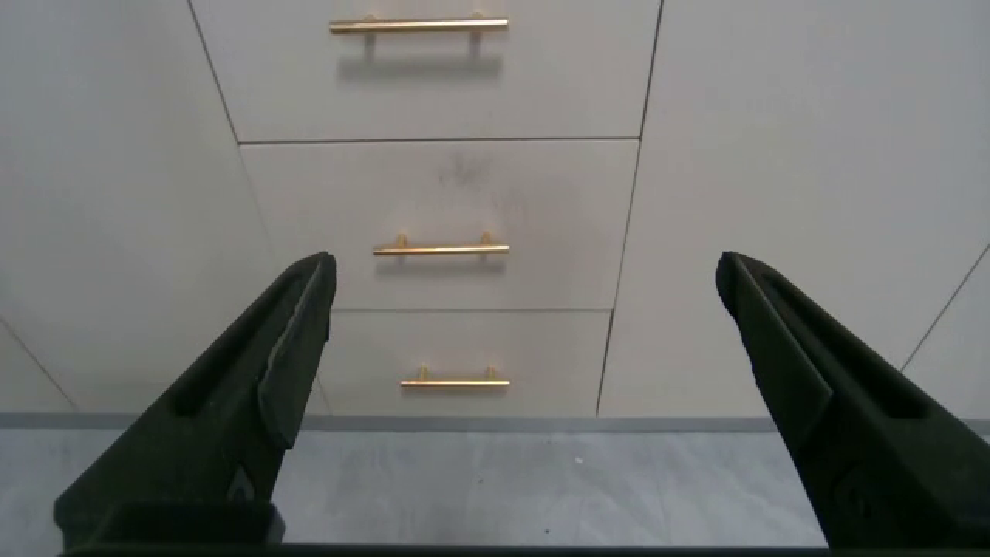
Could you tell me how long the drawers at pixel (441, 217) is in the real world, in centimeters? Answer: 40.6
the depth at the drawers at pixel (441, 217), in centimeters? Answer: 57.1
